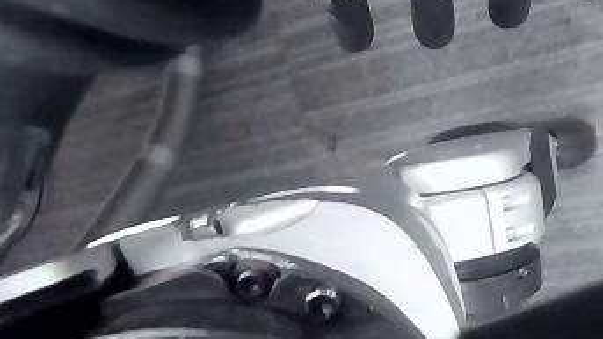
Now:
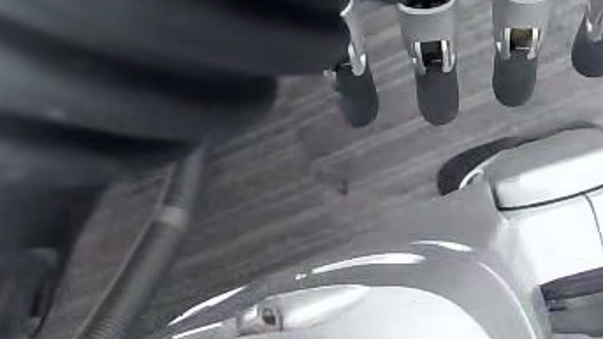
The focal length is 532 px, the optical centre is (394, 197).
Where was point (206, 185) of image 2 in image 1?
[197, 120]
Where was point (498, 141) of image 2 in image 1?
[488, 123]
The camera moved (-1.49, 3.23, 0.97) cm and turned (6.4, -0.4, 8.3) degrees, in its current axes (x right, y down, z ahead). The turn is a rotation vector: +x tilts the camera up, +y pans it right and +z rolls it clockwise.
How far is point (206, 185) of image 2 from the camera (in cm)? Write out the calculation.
Same point in image 1: (197, 120)
Lens distortion: small
With the camera's turn undone = (197, 120) rotated by (-6.4, 0.4, -8.3) degrees = (198, 208)
Shift in y = 208 - 185 = 23 px
Pixels from centre = 208 - 197 = 11 px
Depth = (focal length × move down - pixels from centre × move ahead) / shift = (532 × 3.23 - 11 × 0.97) / 23 = (1718.36 - 10.67) / 23 = 1707.69 / 23 = 74.2 cm
